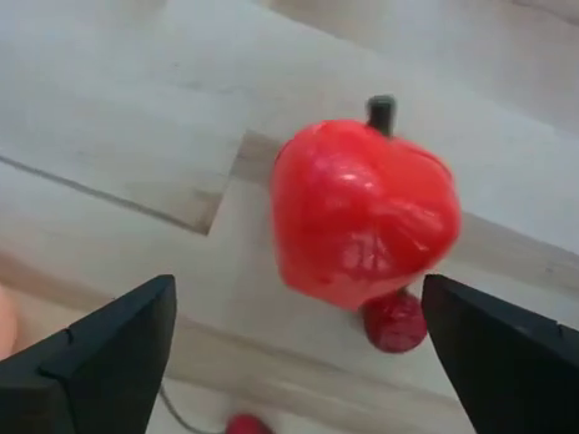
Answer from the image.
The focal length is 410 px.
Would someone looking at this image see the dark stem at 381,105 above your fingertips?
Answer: yes
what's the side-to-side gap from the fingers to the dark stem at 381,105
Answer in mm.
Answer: right by 30 mm
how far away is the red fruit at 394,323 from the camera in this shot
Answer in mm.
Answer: roughly 144 mm
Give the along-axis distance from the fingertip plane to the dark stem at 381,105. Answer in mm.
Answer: roughly 62 mm
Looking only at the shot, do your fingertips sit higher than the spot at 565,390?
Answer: yes
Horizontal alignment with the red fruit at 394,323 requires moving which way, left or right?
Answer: right
